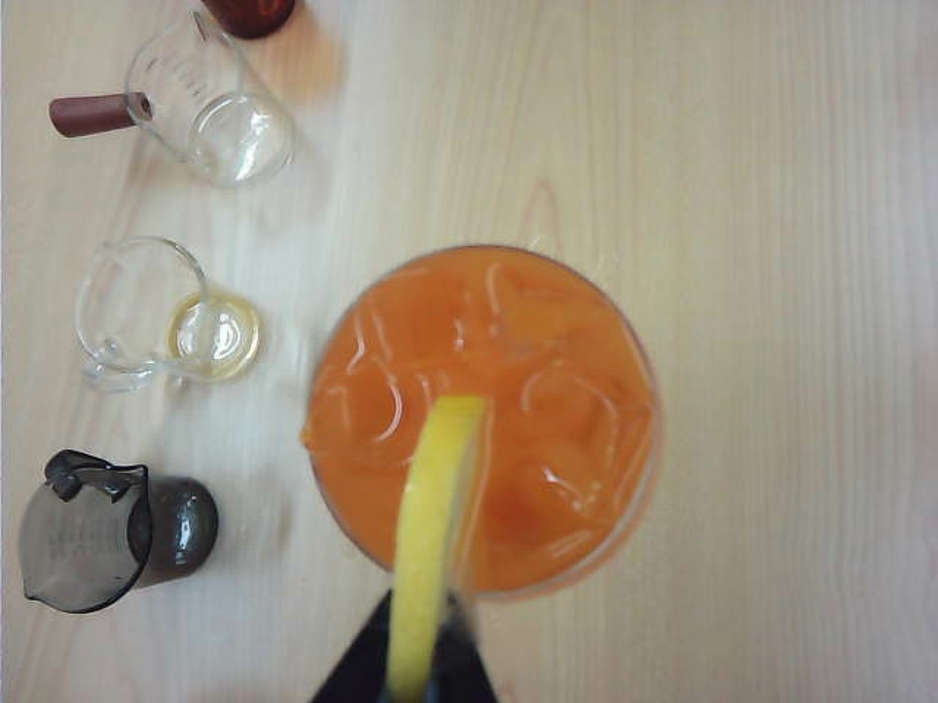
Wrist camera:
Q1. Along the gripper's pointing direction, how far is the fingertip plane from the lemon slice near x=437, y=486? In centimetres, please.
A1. The fingertips would come level with the lemon slice near x=437, y=486 after a forward move of 0.7 cm.

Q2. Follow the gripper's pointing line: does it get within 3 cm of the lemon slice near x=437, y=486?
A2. Yes

